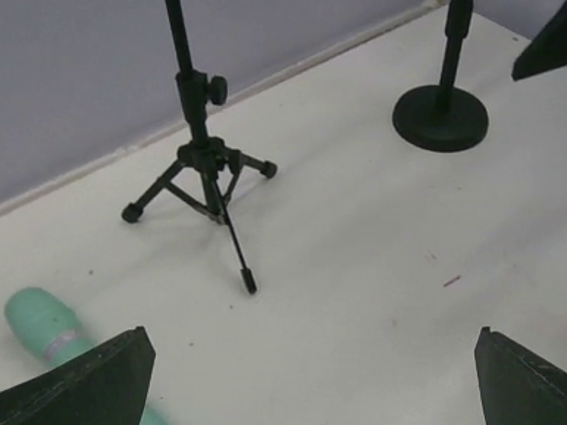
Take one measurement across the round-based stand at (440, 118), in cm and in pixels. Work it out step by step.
Actual size ≈ 10.6 cm
Opposite edges: (394, 113), (487, 125)
Apparent size = √((487 - 394)² + (125 - 113)²) = 94 px
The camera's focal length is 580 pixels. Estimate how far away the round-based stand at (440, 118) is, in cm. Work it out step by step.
Depth = focal length × actual size / apparent size = 580 × 10.6 / 94 = 65.4 cm
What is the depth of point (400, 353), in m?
0.48
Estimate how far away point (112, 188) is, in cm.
59.2
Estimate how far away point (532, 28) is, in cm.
82.3
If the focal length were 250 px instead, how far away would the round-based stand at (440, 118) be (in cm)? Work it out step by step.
Depth = focal length × actual size / apparent size = 250 × 10.6 / 94 = 28.2 cm
